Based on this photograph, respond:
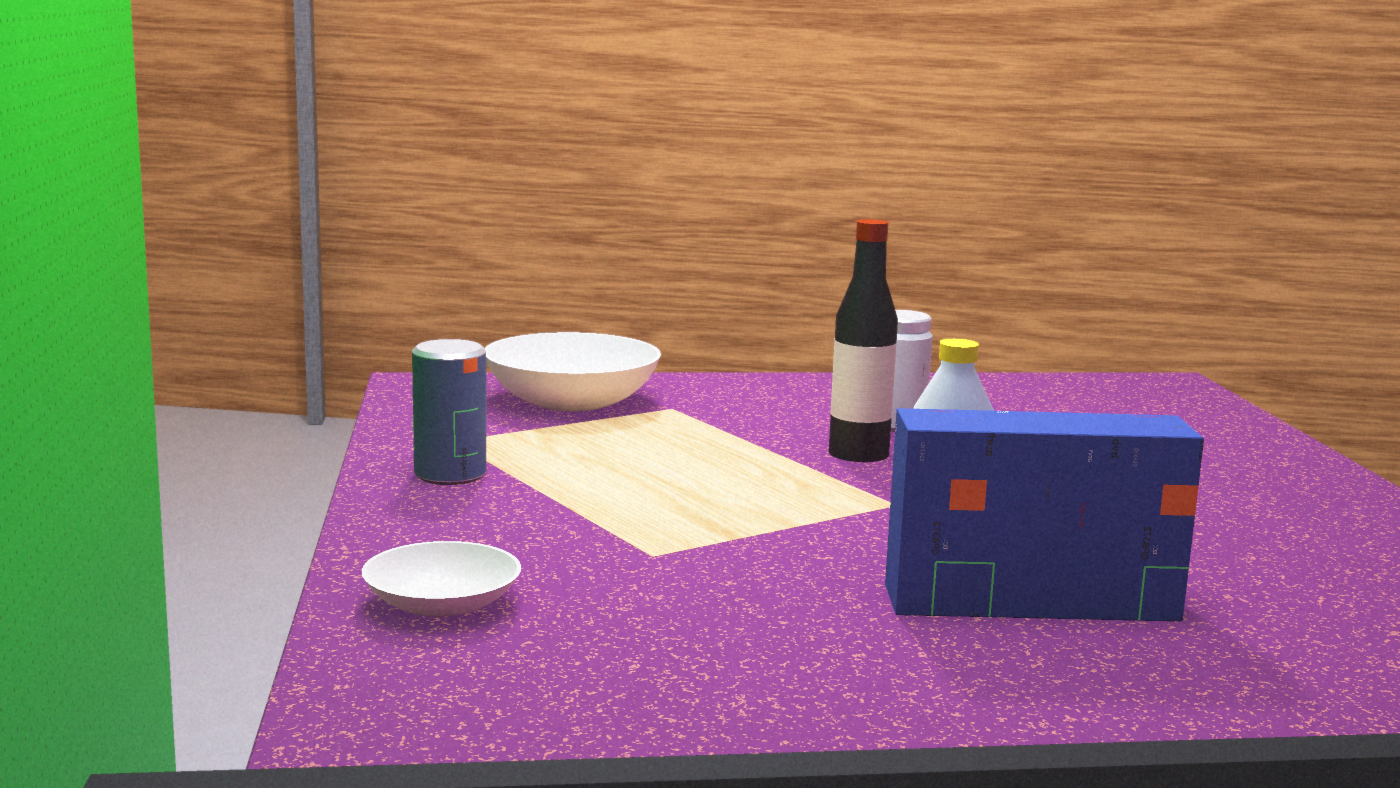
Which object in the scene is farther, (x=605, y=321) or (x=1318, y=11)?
(x=605, y=321)

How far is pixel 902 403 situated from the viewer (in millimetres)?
1619

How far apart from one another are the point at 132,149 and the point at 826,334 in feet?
9.50

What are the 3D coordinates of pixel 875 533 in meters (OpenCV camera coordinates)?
(0.149, 0.118, 1.328)

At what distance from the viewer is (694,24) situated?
4.25 m

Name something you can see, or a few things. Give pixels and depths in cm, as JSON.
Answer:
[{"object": "bowl", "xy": [441, 577], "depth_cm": 118.4}]

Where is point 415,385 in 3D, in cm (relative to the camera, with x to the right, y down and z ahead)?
(-25.5, -0.8, 140.5)

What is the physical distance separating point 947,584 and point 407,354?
361.9cm

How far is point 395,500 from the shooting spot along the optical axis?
1.37 m

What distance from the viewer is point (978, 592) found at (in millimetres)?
1153

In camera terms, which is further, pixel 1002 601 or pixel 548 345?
pixel 548 345

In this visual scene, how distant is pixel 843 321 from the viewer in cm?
150.3

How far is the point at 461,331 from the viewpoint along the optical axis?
4566 mm

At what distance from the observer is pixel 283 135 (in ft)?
14.74

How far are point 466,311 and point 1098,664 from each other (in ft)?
11.88

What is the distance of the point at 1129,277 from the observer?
13.982 feet

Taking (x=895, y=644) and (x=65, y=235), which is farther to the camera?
(x=65, y=235)

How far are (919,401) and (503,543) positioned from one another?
1.165 ft
